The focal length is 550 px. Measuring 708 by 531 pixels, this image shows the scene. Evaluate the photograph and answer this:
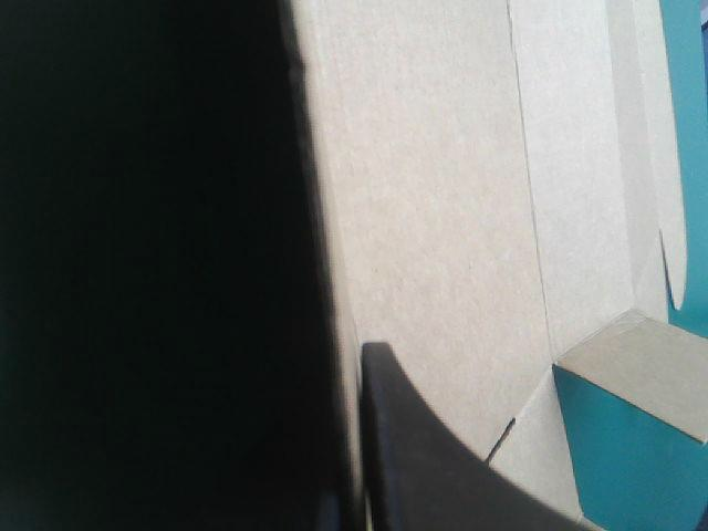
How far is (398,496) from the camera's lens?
65 mm

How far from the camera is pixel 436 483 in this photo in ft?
0.22

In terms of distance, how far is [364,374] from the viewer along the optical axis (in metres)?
0.10

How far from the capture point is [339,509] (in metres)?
0.06

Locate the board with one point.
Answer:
(443, 220)

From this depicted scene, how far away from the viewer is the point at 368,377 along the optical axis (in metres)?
0.10

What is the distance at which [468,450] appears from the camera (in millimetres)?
76

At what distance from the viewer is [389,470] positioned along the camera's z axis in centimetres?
7.1

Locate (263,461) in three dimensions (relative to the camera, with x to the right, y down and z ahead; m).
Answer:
(-0.012, 0.030, 0.074)

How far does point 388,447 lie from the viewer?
77 mm

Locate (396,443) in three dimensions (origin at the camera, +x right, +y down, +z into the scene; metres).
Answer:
(0.007, 0.029, 0.078)
